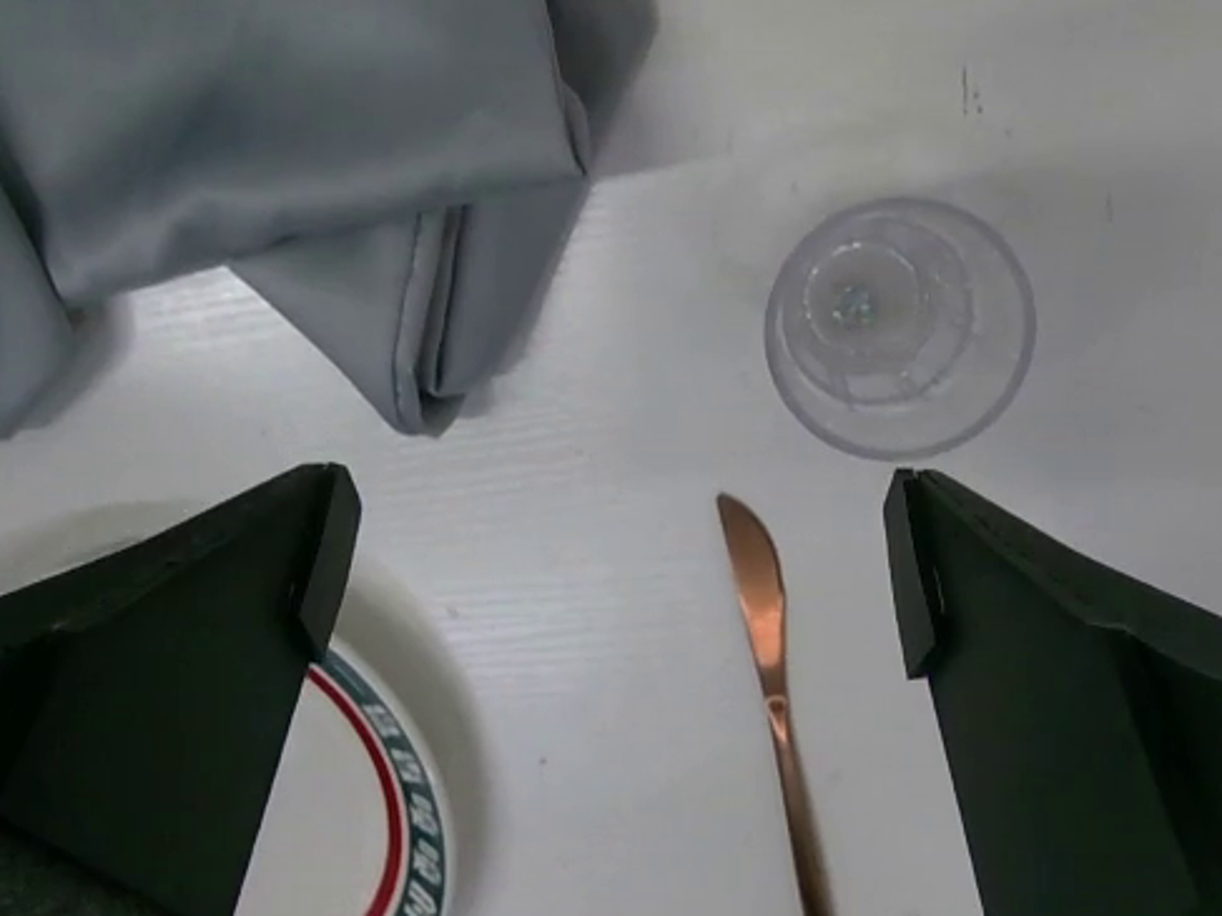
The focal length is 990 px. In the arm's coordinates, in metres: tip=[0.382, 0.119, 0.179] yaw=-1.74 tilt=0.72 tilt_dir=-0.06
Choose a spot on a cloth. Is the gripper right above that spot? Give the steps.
Cloth: at (294, 26)
Spot straight below the gripper: (687, 342)
Gap right in the image ≈ -0.104 m
Gap up in the image ≈ 0.090 m
Image right, in the arm's axes = (cos(yaw), sin(yaw)) = (cos(-1.74), sin(-1.74)) = (-0.168, -0.986)
Image up, in the arm's axes = (-sin(yaw), cos(yaw)) = (0.986, -0.168)
Move = gap right × image right + gap up × image up = -0.104 × (-0.168, -0.986) + 0.090 × (0.986, -0.168) = (0.106, 0.087) m
New position = tip + move = (0.382, 0.119) + (0.106, 0.087) = (0.488, 0.206) m
Distance to move = √(0.106² + 0.087²) = 0.137 m
Lined up (within 0.02 m)? 0.137 ≥ 0.02, so no
